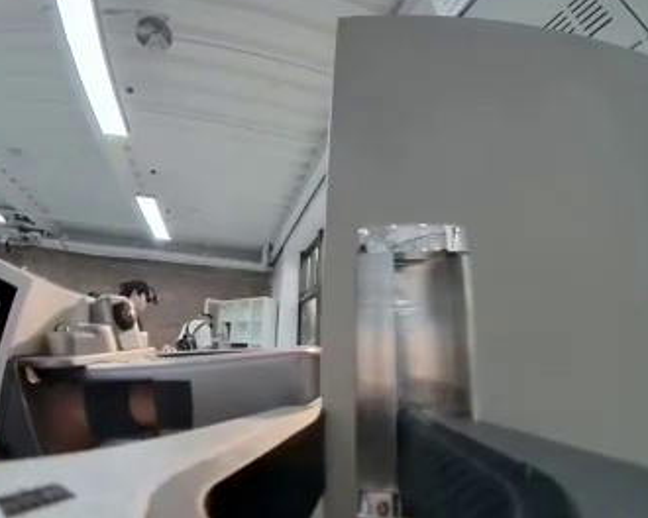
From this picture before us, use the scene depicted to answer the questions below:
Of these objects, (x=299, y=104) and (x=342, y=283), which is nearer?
(x=342, y=283)

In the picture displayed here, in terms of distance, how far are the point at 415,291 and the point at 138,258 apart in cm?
520.2

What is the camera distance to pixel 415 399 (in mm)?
99

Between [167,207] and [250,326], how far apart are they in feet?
6.250

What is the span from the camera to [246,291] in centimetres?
467.6

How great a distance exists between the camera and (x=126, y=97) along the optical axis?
195.3 centimetres

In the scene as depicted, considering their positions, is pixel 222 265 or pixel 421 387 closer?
pixel 421 387

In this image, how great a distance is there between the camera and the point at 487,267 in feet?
0.329

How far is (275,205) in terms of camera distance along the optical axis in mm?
3542

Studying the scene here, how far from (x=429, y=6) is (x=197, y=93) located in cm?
164.1

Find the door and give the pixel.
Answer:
(578, 277)

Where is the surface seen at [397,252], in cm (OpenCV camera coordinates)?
(2.8, -0.3, 11.0)

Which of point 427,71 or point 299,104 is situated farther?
point 299,104

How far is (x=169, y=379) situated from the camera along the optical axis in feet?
0.345

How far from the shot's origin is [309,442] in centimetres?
9.1

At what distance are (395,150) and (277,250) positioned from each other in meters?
4.331

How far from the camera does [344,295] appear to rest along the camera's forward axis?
0.358 feet

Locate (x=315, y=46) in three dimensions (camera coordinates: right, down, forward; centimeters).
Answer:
(-8.6, -129.0, 160.2)
